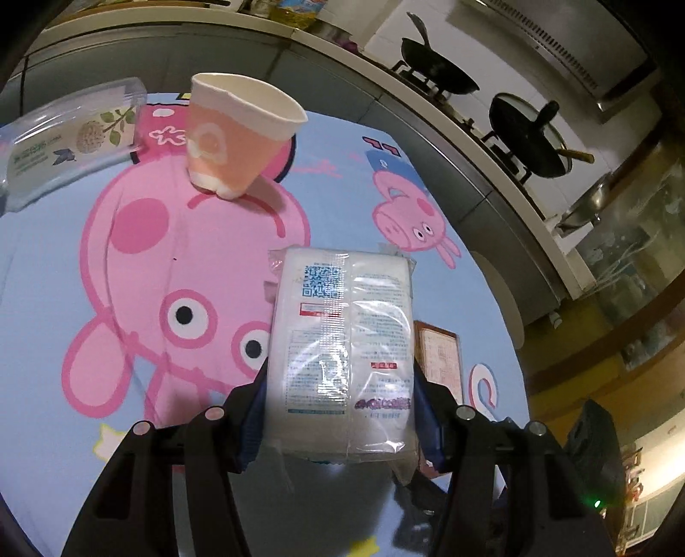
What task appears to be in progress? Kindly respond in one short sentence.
The gripper appears to be picking up or placing a white plastic-wrapped package at the table.
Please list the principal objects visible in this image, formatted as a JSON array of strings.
["black gripper", "white plastic-wrapped package", "pink and white paper cup", "clear plastic package", "tablecloth with cartoon pigs", "kitchen counter", "black pans", "stove", "range hood"]
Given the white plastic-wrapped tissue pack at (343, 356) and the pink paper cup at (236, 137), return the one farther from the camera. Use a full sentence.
Of the white plastic-wrapped tissue pack at (343, 356) and the pink paper cup at (236, 137), the one sitting further away is the pink paper cup.
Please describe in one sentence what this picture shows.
A black gripper holds a white plastic-wrapped package over a table covered with a blue cartoon pig tablecloth, with a paper cup nearby and a kitchen counter with pans in the background.
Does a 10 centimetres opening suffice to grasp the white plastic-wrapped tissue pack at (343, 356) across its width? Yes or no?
yes
